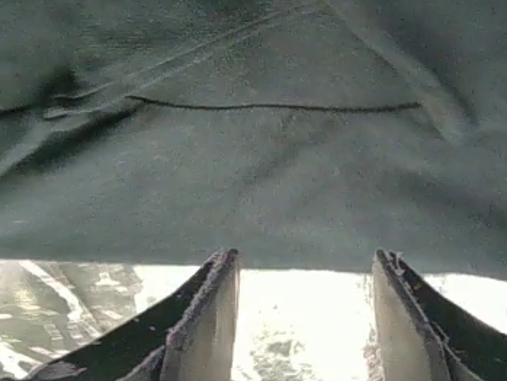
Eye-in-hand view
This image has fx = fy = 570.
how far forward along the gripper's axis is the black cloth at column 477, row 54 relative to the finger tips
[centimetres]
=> 6.3
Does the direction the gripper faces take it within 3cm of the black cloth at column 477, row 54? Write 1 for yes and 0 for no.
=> 0
